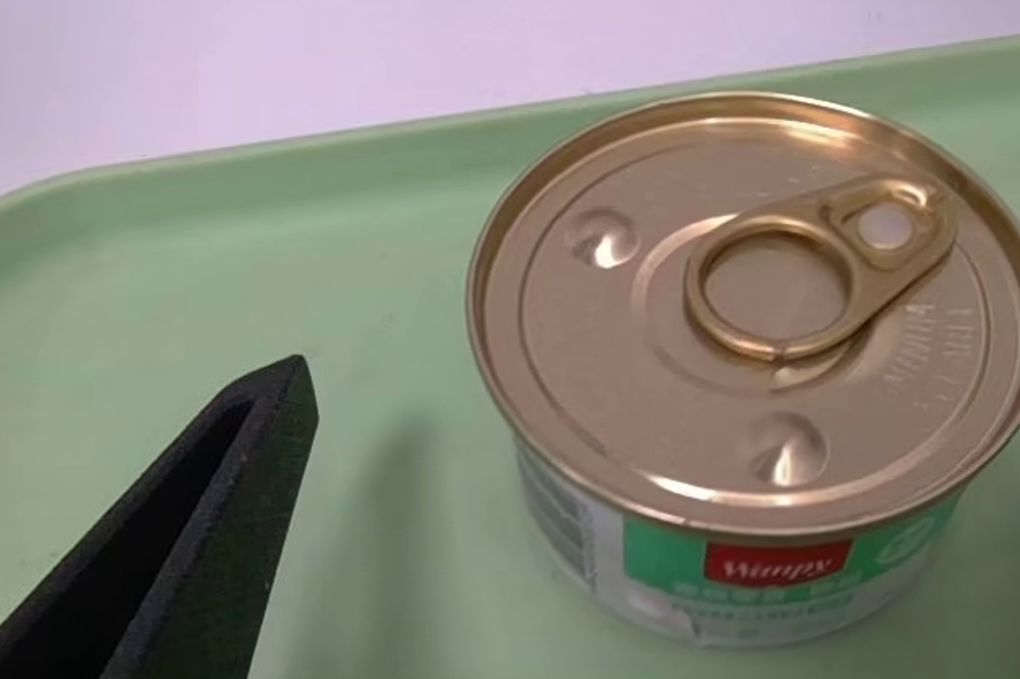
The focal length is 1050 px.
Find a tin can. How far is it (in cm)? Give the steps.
Location: (759, 300)
Edges: (683, 99), (864, 617)
Apparent size = √((864 − 683)² + (617 − 99)²) = 549 px
Physical size ≈ 7.1 cm
Distance from the camera = focal length × physical size / apparent size = 1050 × 7.1 / 549 = 13.6 cm
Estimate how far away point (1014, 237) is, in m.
0.125
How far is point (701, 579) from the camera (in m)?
0.117
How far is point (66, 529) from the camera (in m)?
0.147
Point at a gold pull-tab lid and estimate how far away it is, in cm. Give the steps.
Location: (873, 223)
Edges: (688, 312), (954, 230)
Apparent size = √((954 − 688)² + (312 − 230)²) = 278 px
Physical size ≈ 3.5 cm
Distance from the camera = focal length × physical size / apparent size = 1050 × 3.5 / 278 = 13.2 cm
